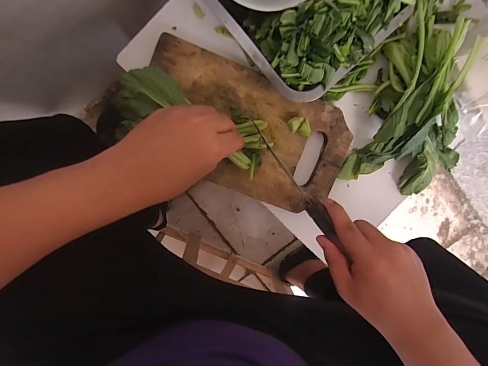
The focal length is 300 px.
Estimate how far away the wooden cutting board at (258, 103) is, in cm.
39.0
